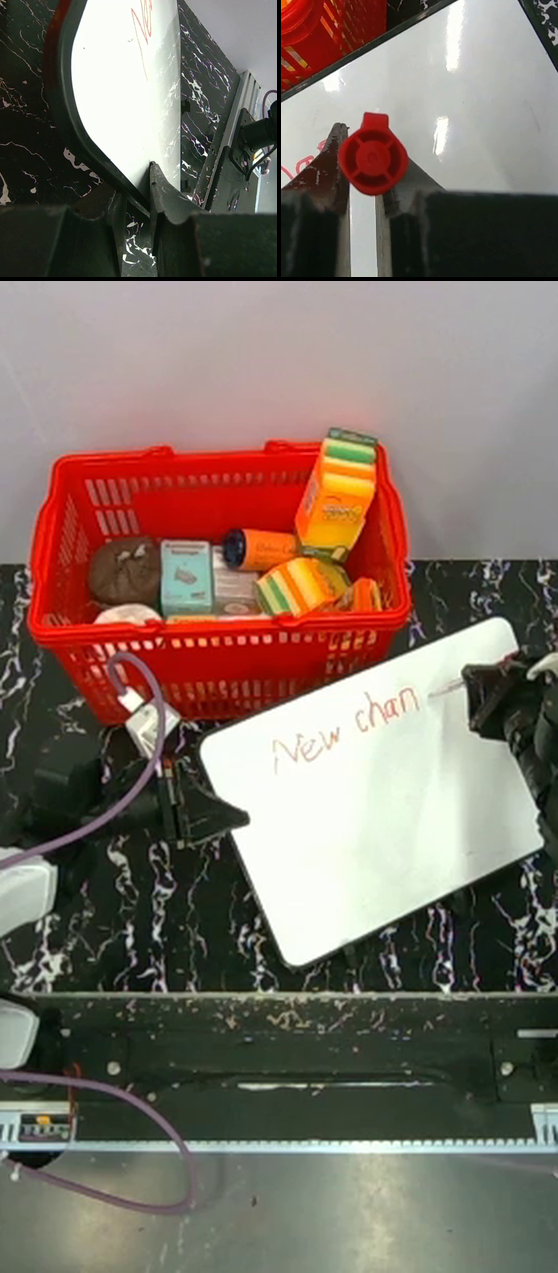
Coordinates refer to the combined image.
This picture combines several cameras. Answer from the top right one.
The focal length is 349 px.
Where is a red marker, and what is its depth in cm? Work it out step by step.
Position in the image: (372, 153)
Edge pixels: (353, 187), (392, 133)
Apparent size = sqrt((392 - 353)**2 + (187 - 133)**2) = 67 px
Physical size ~ 1.6 cm
Depth = focal length * physical size / apparent size = 349 * 1.6 / 67 = 8.3 cm
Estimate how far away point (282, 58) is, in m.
0.287
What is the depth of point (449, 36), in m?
0.222
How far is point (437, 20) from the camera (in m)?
0.227
